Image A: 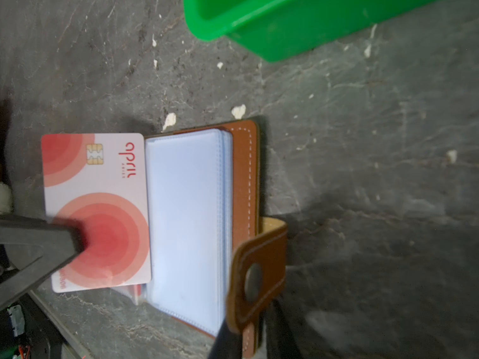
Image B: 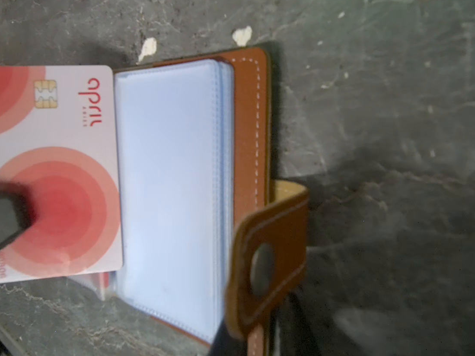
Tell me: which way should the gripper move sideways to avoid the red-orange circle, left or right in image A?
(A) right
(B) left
A
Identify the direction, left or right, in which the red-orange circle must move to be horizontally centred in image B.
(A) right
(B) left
A
